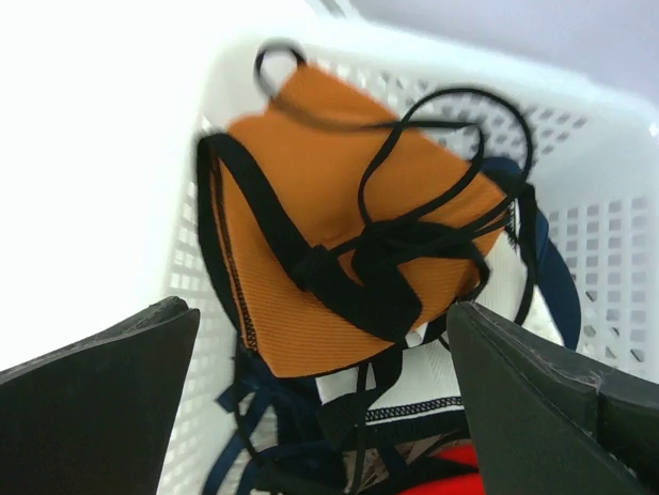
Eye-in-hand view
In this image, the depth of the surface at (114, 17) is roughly 0.30 m.
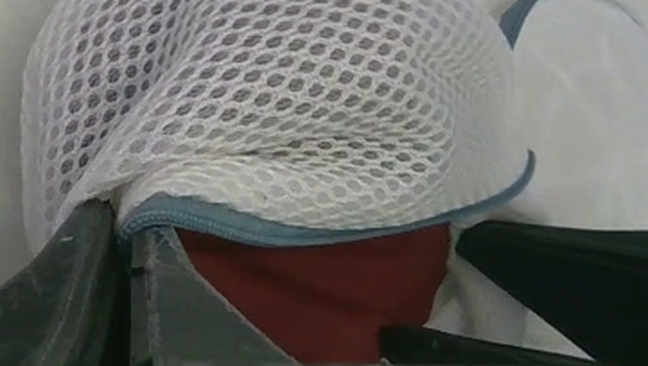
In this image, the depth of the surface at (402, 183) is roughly 0.17 m.
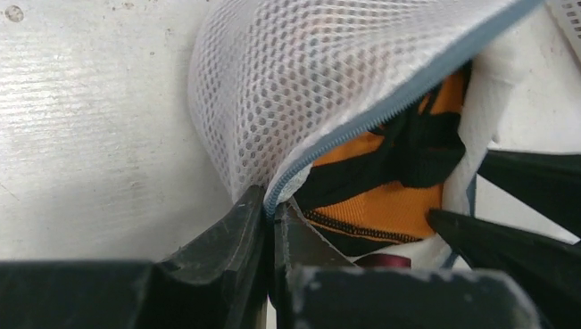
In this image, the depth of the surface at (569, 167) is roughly 0.18 m.
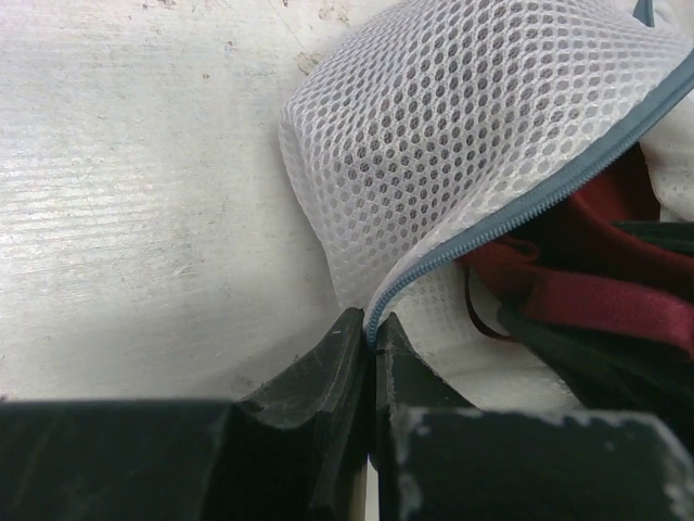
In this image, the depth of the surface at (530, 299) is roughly 0.13 m.
